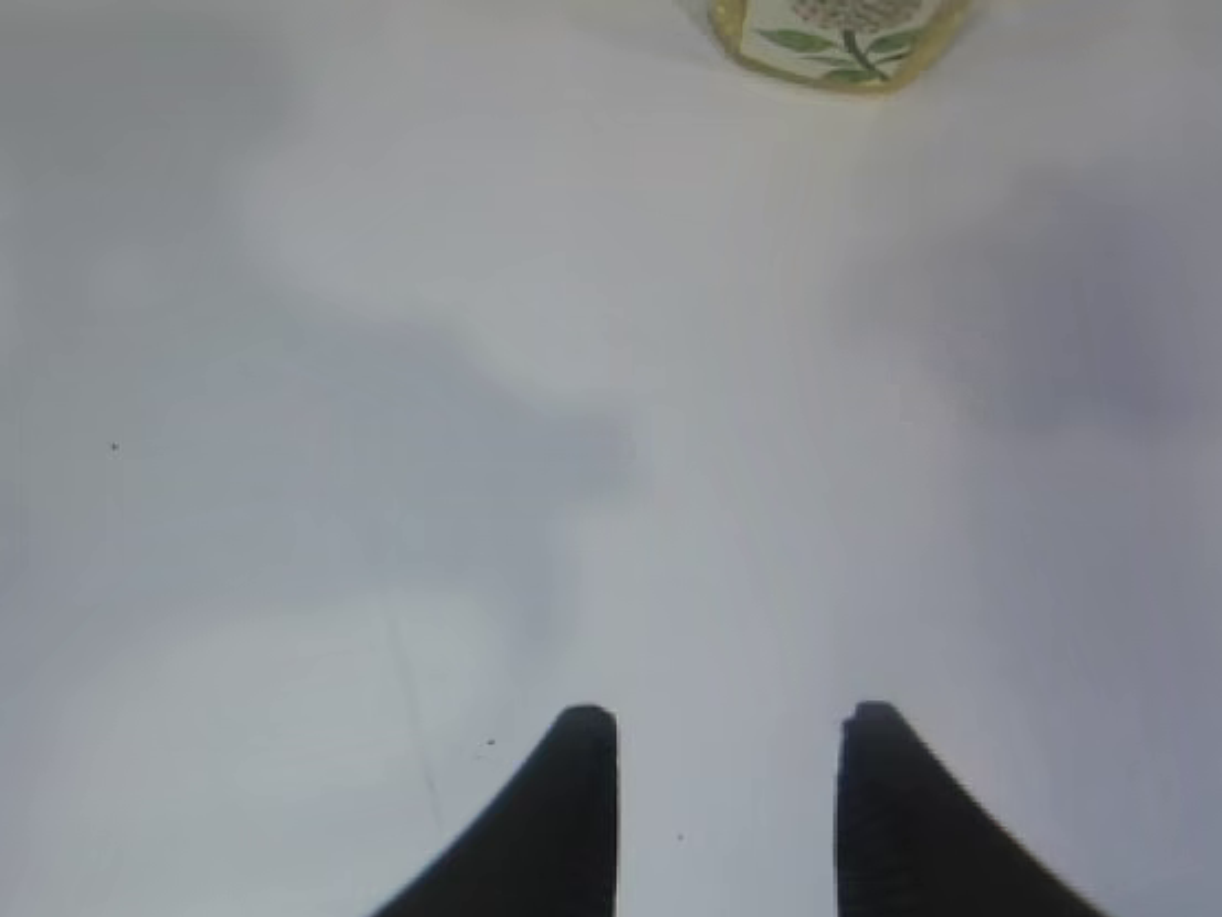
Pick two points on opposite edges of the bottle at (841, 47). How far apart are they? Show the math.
True size ≈ 5.2 cm
Endpoints: (728, 47), (946, 47)
Apparent size = 946 − 728 = 218 px
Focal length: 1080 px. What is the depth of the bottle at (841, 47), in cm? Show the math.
Distance = focal length × true size / apparent size = 1080 × 5.2 / 218 = 25.8 cm
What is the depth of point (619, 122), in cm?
27.3
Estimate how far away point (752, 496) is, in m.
0.27
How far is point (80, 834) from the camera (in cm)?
26.1
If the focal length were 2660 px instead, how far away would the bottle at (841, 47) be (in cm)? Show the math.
Distance = focal length × true size / apparent size = 2660 × 5.2 / 218 = 63.4 cm
